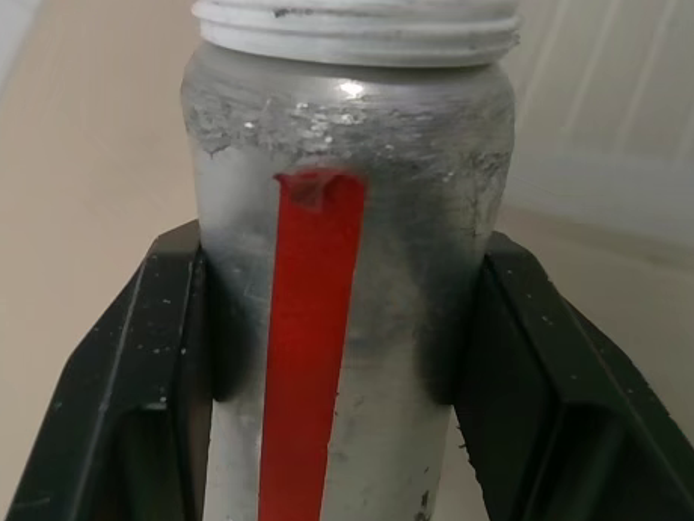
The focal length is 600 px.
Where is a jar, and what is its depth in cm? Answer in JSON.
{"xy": [349, 216], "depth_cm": 6.4}
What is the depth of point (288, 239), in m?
0.066
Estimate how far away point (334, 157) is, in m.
0.063
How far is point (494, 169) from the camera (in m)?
0.069
